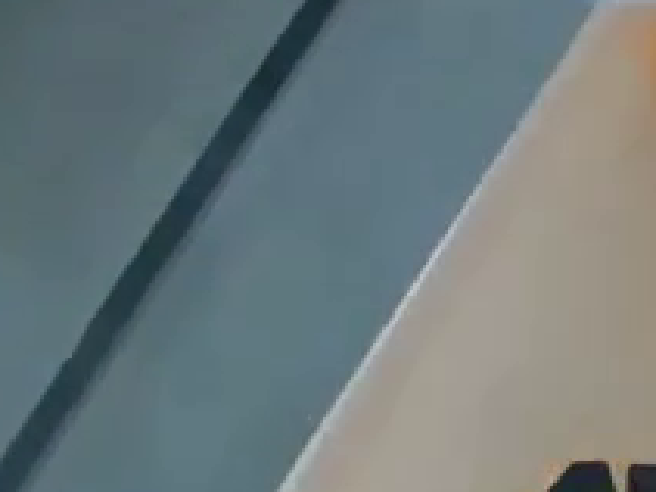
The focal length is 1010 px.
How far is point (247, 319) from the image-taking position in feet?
5.026

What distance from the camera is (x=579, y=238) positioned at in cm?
24.6

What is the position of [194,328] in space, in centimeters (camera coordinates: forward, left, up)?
(158.3, 19.3, -12.7)

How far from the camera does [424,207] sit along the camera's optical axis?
4.678ft

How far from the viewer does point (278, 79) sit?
1.681 m

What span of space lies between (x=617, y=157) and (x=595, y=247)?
2.5 cm

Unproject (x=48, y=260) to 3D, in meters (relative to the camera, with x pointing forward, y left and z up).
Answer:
(1.827, 0.459, -0.028)

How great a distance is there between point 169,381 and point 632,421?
139.2 centimetres

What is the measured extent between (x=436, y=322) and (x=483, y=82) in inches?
48.63

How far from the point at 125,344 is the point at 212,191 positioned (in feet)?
0.898

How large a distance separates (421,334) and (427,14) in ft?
4.450

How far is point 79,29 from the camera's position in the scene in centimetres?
201.4

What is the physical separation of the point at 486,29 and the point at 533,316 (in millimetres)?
1298

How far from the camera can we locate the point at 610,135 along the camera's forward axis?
252mm

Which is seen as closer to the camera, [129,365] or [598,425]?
[598,425]

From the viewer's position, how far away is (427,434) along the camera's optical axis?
24.9 centimetres

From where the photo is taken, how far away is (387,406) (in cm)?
25.8

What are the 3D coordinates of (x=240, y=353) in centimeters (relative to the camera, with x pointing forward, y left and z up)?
(151.3, 12.0, -15.8)

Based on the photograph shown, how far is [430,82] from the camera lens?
1.505 m
